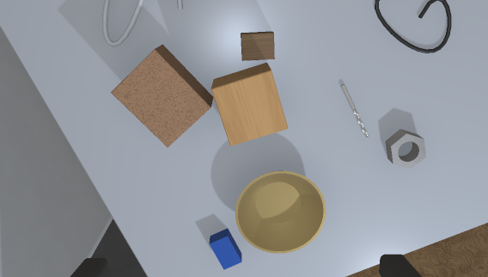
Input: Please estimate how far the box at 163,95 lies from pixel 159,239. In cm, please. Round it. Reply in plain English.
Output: That's roughly 20 centimetres.
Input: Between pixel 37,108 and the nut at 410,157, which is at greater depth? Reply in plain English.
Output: Pixel 37,108, it's more distant.
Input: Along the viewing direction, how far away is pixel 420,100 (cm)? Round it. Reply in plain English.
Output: 51 centimetres, roughly.
